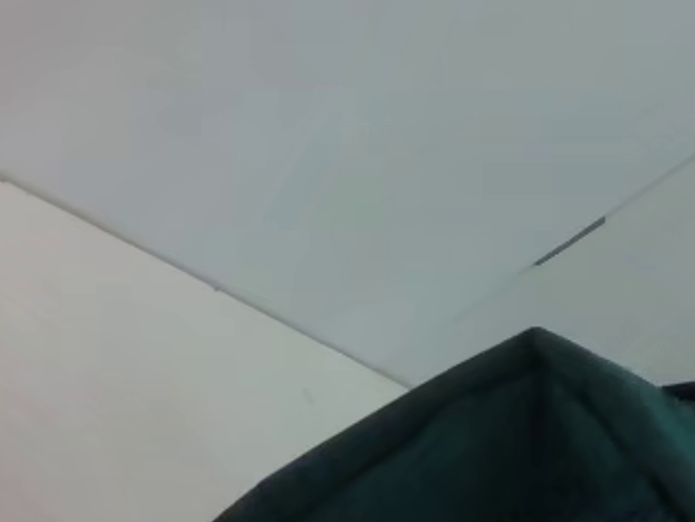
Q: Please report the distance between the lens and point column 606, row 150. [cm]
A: Depth: 60.8 centimeters.
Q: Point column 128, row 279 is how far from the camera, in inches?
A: 19.9 inches from the camera.
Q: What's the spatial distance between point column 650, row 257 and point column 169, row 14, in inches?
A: They're about 14.7 inches apart.
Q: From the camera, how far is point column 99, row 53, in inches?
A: It's roughly 17.1 inches from the lens.
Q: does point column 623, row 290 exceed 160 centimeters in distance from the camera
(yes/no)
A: no
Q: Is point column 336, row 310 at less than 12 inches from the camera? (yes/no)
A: no
